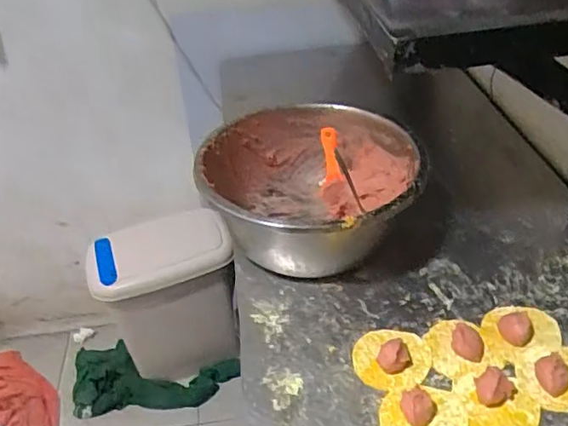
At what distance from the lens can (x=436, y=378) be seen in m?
0.58

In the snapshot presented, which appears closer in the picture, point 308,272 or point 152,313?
point 308,272

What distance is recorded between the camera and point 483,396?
0.56 meters

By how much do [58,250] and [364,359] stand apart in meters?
1.16

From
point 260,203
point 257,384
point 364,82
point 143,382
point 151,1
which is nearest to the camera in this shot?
point 257,384

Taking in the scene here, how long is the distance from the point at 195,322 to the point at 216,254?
27.4 centimetres

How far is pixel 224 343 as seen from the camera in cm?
143.3

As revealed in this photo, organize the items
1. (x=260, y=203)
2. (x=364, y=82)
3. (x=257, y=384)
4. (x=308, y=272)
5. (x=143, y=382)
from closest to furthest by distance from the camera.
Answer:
1. (x=257, y=384)
2. (x=308, y=272)
3. (x=260, y=203)
4. (x=364, y=82)
5. (x=143, y=382)

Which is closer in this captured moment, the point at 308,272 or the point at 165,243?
the point at 308,272

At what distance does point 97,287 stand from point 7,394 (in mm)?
505

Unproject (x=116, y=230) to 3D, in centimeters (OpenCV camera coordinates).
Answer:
(-44.6, 4.6, 149.5)

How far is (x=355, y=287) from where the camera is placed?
68.6 cm

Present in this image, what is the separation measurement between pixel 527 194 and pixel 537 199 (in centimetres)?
1.4

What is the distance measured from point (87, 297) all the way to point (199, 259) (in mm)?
481

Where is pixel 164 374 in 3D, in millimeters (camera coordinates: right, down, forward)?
(-322, 435, 1515)

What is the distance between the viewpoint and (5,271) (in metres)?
1.59

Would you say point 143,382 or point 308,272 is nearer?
point 308,272

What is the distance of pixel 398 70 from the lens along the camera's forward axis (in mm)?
570

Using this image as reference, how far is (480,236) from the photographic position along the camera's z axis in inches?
29.65

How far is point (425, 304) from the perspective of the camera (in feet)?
2.16

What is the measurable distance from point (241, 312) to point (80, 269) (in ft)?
3.26

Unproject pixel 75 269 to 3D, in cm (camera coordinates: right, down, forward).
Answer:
(-57.6, 15.6, 155.2)

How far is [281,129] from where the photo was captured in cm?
83.4
